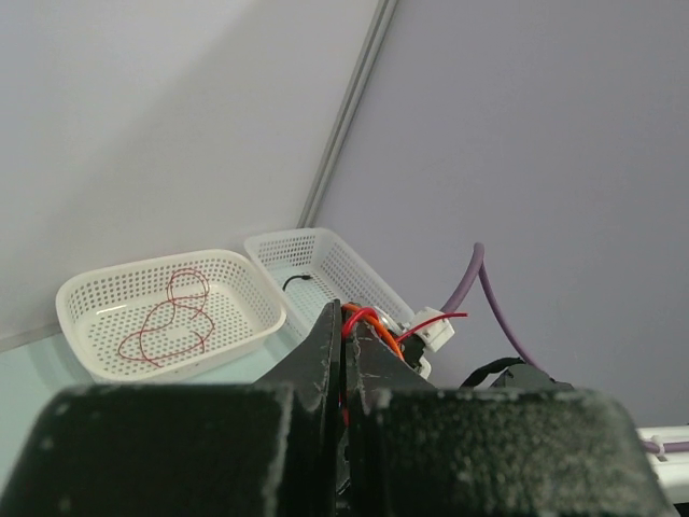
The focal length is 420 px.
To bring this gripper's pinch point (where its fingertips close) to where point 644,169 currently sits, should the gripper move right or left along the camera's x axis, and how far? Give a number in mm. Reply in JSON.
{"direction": "right", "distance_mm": 447}

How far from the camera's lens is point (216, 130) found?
716mm

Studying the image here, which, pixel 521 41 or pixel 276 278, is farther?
pixel 276 278

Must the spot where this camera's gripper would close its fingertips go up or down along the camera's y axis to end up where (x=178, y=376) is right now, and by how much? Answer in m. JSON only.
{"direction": "down", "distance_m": 0.166}

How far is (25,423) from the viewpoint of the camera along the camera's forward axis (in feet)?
1.890

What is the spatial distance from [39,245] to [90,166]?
0.143m

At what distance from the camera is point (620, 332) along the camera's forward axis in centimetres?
70.3

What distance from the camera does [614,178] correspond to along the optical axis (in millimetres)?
654

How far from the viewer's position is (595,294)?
2.342 ft

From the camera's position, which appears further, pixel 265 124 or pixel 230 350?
pixel 265 124

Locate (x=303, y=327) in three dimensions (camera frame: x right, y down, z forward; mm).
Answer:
(-84, 123, 784)

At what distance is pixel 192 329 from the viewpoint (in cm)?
79.9

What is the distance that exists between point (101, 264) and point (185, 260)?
0.497 ft

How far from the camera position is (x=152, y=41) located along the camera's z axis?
0.549m

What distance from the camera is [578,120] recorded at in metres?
0.664

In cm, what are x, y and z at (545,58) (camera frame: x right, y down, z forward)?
(31.8, -32.7, 67.3)

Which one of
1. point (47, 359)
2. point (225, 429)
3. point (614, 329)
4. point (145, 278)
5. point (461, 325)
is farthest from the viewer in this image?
point (461, 325)

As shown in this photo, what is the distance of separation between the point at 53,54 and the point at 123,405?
1.984ft

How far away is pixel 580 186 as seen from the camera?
68.7 centimetres

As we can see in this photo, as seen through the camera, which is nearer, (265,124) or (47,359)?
(47,359)

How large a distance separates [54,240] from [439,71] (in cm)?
71.4

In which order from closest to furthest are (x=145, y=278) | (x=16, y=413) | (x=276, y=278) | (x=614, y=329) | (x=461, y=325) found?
(x=16, y=413)
(x=614, y=329)
(x=145, y=278)
(x=461, y=325)
(x=276, y=278)

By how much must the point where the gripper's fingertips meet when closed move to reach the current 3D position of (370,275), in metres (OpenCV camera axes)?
(0.055, 0.014, 0.832)

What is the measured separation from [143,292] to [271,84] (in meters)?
0.455

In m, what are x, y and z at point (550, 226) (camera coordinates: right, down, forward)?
(0.354, -0.061, 0.732)

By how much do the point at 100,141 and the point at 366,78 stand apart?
53.4cm

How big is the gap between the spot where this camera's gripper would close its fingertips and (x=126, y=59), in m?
0.559
